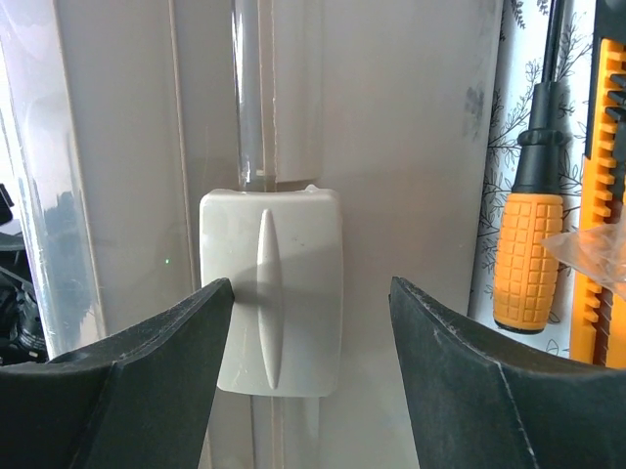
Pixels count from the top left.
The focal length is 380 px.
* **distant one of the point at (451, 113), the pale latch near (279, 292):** The point at (451, 113).
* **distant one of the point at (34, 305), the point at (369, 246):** The point at (34, 305).
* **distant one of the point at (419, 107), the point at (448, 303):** The point at (448, 303).
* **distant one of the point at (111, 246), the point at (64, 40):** The point at (111, 246).
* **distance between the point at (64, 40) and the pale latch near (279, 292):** 130 mm.
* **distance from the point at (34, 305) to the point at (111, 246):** 240 mm.
